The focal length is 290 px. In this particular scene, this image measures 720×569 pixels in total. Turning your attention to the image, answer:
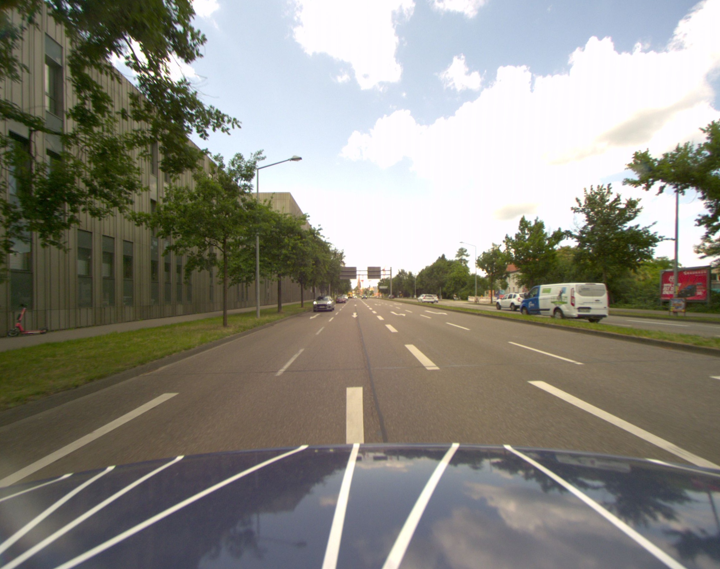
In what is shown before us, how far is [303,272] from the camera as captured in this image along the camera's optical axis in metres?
30.0

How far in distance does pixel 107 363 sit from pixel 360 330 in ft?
28.3

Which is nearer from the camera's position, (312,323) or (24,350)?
(24,350)

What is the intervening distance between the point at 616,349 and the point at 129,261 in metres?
22.0

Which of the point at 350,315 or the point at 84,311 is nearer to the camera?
the point at 84,311

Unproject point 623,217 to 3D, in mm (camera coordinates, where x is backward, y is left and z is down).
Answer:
(-22723, -19957, -5036)

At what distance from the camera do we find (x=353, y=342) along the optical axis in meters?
9.98

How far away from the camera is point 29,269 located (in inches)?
451

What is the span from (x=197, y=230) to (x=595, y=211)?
92.2 ft

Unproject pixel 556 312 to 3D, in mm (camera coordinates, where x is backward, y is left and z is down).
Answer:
(-14958, -9922, 1472)

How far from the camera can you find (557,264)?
33.9m

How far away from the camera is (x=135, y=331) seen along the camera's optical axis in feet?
43.3

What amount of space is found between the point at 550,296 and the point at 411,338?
9.76m

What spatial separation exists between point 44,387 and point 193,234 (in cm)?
1017

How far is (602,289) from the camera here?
42.4ft

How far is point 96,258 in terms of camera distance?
14.4 meters

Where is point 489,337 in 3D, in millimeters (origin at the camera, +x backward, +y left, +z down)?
(-10055, -4424, 1849)

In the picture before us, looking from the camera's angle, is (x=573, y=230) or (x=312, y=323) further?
(x=573, y=230)

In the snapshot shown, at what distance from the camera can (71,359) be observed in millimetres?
7434

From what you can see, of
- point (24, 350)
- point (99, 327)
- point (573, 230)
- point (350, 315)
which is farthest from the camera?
point (573, 230)

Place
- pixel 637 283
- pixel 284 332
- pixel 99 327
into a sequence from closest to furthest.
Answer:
1. pixel 284 332
2. pixel 99 327
3. pixel 637 283

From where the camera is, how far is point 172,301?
2031 cm

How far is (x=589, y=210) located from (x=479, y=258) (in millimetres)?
19662
